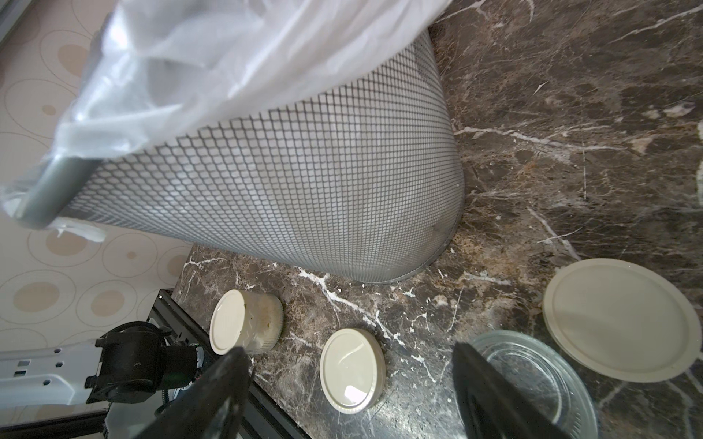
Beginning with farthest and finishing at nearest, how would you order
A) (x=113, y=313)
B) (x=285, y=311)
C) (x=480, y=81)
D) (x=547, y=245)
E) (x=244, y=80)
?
(x=113, y=313) → (x=285, y=311) → (x=480, y=81) → (x=547, y=245) → (x=244, y=80)

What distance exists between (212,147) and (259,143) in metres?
0.017

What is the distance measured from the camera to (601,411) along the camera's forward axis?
0.587 ft

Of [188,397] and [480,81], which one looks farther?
[480,81]

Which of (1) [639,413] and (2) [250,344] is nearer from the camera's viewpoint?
(1) [639,413]

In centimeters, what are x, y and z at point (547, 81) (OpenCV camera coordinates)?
(22.6, -14.6, 28.1)

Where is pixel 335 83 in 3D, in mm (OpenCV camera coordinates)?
(-5, -40, 78)

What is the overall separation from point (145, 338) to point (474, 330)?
1.548 ft

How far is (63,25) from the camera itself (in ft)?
1.619

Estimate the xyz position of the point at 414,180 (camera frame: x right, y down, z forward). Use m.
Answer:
(0.049, -0.027, 0.188)

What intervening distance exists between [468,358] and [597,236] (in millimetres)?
218

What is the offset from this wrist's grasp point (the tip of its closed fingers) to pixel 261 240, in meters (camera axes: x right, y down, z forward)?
(-0.054, -0.038, 0.052)

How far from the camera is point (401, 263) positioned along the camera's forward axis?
249mm

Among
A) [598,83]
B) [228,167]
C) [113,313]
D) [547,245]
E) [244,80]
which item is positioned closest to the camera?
[244,80]

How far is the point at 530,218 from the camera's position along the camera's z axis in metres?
0.244

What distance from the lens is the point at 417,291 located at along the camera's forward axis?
0.281m

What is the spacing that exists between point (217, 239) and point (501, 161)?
0.957 ft

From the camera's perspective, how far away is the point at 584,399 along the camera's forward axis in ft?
0.463

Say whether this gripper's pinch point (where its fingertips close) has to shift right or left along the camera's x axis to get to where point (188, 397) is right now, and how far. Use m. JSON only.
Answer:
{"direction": "left", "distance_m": 0.045}

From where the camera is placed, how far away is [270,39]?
60mm

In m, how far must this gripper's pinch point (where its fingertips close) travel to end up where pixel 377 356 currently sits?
0.196

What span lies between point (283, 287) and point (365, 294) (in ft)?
0.517

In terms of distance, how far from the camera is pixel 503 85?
1.013 feet

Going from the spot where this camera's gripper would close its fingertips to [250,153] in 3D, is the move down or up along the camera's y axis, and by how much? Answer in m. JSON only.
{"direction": "up", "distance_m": 0.075}

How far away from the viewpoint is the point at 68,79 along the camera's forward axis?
505 millimetres

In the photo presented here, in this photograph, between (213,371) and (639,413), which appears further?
(639,413)

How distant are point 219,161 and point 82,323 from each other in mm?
763
